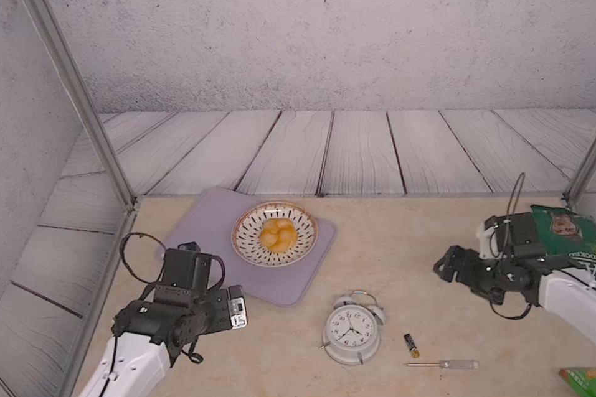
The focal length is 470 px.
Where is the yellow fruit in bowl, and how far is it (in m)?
(279, 235), 1.106 m
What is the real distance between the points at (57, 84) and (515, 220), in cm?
92.7
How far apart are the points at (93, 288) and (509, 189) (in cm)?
107.8
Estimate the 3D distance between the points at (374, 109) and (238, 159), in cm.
36.4
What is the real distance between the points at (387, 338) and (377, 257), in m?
0.208
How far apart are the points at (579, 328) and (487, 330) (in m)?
0.407
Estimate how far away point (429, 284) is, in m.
1.067
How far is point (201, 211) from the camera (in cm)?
121.6
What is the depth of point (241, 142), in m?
1.141
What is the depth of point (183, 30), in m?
0.940
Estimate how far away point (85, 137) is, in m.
1.078
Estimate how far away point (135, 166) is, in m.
1.198
